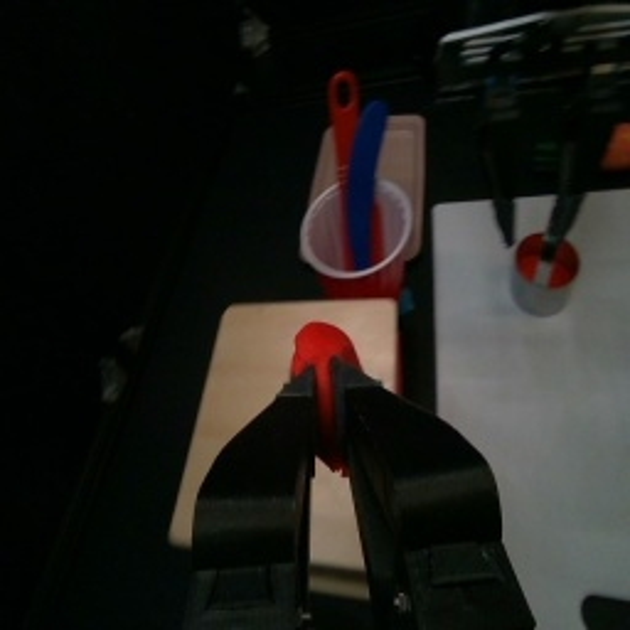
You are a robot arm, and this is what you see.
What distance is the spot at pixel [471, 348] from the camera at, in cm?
39.0 cm

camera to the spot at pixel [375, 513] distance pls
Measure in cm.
10.8 cm

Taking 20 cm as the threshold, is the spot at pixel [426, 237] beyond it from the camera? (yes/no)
yes

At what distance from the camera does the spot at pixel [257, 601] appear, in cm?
6.6 cm

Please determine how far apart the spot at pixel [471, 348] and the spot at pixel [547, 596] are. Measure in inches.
6.7 in

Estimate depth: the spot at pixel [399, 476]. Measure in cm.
7.4 cm

